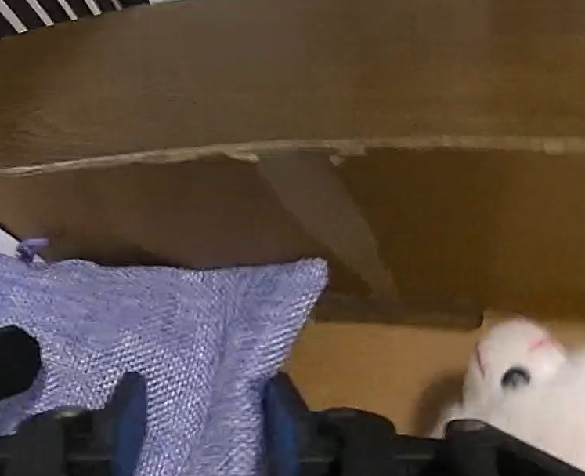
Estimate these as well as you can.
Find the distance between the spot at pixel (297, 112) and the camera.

approx. 269 millimetres

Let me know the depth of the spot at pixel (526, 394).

approx. 117 millimetres

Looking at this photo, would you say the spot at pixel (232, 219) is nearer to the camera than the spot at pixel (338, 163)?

no

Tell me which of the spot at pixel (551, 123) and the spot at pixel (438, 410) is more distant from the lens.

the spot at pixel (551, 123)

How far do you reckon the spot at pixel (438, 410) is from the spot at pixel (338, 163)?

approx. 77 millimetres

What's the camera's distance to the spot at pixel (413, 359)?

approx. 174 millimetres

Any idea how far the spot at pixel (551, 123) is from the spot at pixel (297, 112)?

approx. 116 millimetres

